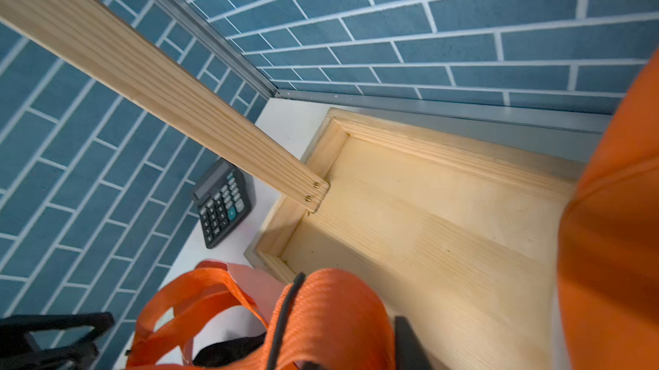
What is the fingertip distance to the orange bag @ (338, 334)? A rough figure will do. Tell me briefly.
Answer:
From the fingertips, the distance to the orange bag @ (338, 334) comes to 3 cm.
